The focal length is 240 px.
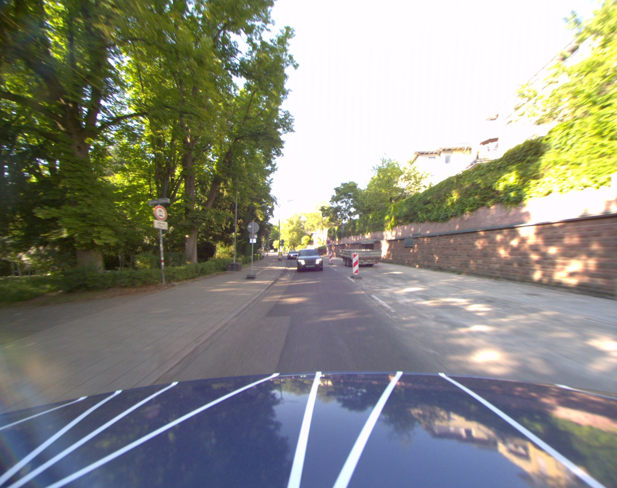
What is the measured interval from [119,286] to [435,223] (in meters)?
17.8

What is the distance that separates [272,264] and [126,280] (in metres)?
15.2

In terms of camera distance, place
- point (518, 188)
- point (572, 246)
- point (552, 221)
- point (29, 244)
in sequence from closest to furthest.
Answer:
point (572, 246) < point (552, 221) < point (518, 188) < point (29, 244)

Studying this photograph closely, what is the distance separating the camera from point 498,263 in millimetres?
10097

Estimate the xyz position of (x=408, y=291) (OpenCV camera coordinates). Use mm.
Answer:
(3745, 1783, 8635)

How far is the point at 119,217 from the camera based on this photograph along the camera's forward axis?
11357 mm

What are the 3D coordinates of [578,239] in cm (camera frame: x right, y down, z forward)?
(830, -13, 694)

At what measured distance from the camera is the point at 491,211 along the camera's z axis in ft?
37.2

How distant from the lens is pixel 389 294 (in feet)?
27.3

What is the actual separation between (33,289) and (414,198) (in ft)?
75.2

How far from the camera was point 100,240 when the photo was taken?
1031cm

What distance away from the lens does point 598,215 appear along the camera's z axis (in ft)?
23.0

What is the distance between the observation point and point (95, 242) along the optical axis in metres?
10.4

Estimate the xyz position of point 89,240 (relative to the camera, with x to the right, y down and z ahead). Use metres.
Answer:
(-8.95, -0.13, 10.31)

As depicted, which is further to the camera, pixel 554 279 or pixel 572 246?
pixel 554 279

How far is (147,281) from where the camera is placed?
30.3 feet

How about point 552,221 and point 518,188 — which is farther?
point 518,188

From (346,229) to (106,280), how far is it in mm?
35457

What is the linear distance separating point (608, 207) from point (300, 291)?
10141 millimetres

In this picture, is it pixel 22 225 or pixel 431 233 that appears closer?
pixel 22 225

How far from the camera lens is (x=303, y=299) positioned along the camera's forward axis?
8.08m

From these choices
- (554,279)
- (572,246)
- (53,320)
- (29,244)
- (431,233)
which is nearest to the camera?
(53,320)

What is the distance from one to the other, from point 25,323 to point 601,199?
16315mm
